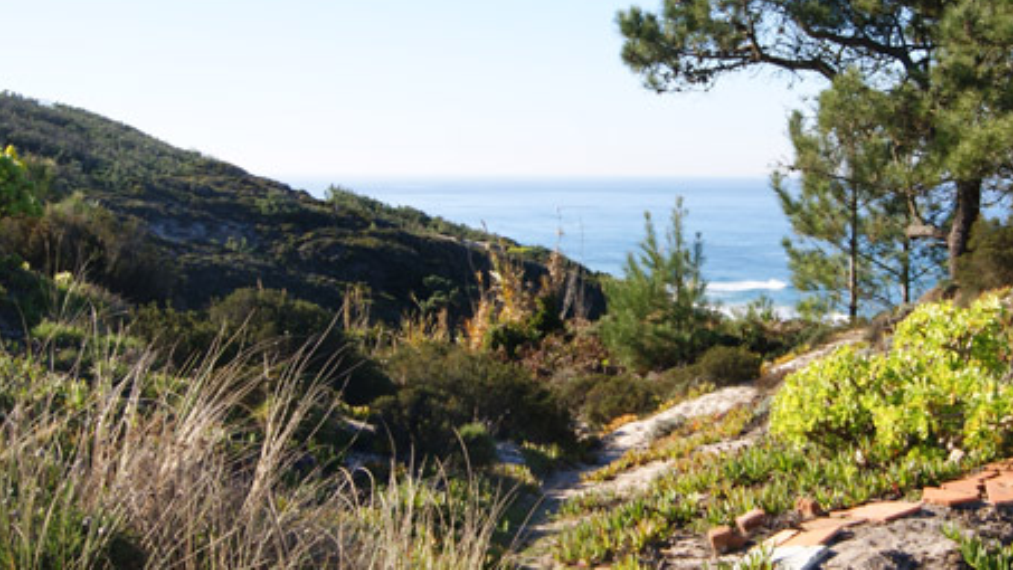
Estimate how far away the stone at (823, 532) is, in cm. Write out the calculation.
Endpoints: (780, 544), (857, 525)
True span: about 27.3 cm
Apparent span = sqrt((857 - 780)^2 + (544 - 525)^2) = 79 px
Focal length: about 990 px
Distance = focal length * true span / apparent span = 990 * 27.3 / 79 = 342.1 cm
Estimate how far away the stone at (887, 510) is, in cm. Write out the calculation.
Endpoints: (847, 517), (922, 507)
True span: about 27.3 cm
Apparent span = sqrt((922 - 847)^2 + (517 - 507)^2) = 76 px
Distance = focal length * true span / apparent span = 990 * 27.3 / 76 = 355.6 cm
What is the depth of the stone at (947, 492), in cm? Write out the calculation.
Endpoints: (919, 499), (981, 490)
True span: about 23.2 cm
Apparent span = sqrt((981 - 919)^2 + (499 - 490)^2) = 63 px
Distance = focal length * true span / apparent span = 990 * 23.2 / 63 = 364.6 cm
